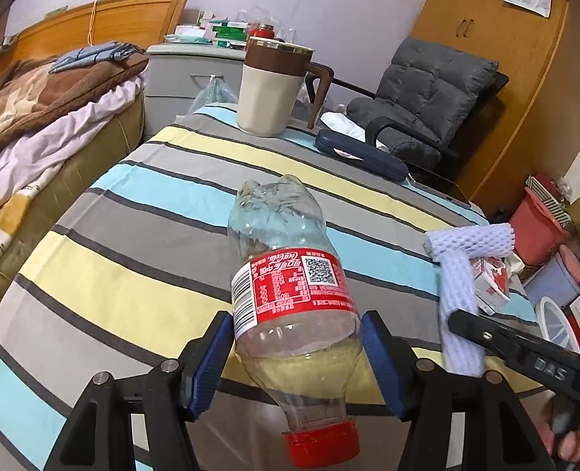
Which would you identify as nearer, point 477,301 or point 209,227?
point 209,227

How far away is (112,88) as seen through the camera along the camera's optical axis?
0.501m

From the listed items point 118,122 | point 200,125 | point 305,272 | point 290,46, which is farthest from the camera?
point 118,122

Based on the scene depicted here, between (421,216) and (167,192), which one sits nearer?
(167,192)

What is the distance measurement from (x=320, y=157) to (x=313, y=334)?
0.281 metres

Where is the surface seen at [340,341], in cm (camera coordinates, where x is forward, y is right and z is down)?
(9.0, 1.9, 4.1)

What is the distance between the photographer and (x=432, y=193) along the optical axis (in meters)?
0.379

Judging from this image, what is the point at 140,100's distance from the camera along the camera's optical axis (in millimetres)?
606

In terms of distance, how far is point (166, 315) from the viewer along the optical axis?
0.410ft

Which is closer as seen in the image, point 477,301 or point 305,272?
point 305,272

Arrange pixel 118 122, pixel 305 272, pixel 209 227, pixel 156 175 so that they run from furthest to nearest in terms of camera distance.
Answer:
pixel 118 122 → pixel 156 175 → pixel 209 227 → pixel 305 272

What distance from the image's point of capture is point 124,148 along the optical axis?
22.79 inches

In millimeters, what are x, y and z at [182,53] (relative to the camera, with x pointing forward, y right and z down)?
(537, -314, -529)

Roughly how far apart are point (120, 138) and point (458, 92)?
0.883m

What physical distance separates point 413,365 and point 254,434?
83mm

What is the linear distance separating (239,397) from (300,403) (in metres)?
0.043

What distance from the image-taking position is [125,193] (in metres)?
0.179

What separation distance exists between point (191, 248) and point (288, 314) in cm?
10.0

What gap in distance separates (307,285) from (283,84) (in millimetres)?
274

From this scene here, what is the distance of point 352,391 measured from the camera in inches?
4.87

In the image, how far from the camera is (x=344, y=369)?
87mm

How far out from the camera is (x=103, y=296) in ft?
0.384

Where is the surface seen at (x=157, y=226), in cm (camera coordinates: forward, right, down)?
(16.6, -9.7, -0.7)
